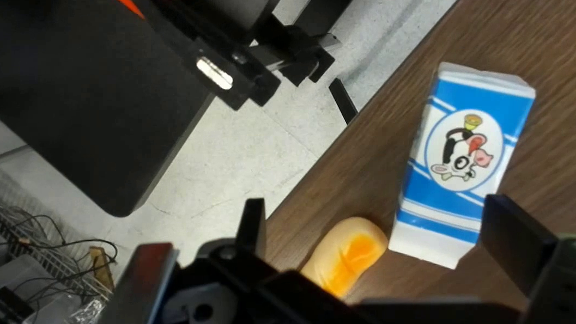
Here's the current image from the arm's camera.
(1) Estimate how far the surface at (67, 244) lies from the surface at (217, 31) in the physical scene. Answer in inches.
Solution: Roughly 58.6 inches in a straight line.
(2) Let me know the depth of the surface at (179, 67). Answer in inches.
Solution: Roughly 9.3 inches.
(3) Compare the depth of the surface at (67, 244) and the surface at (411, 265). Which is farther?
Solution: That's the surface at (67, 244).
